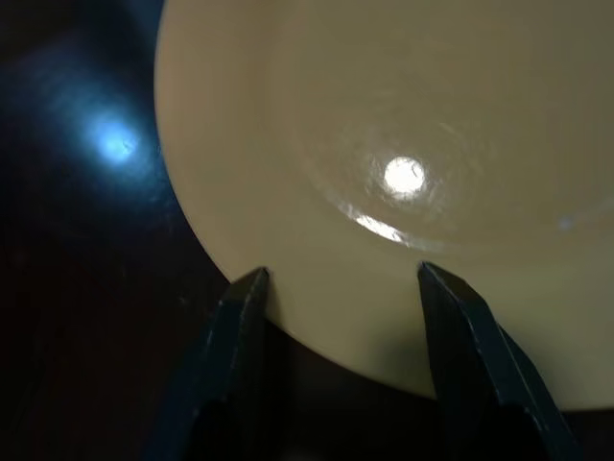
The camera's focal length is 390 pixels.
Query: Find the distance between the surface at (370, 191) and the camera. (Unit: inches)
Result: About 4.7 inches.
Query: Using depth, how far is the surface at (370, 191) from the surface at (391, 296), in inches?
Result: About 1.3 inches.
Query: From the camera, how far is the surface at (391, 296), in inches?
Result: About 4.2 inches.
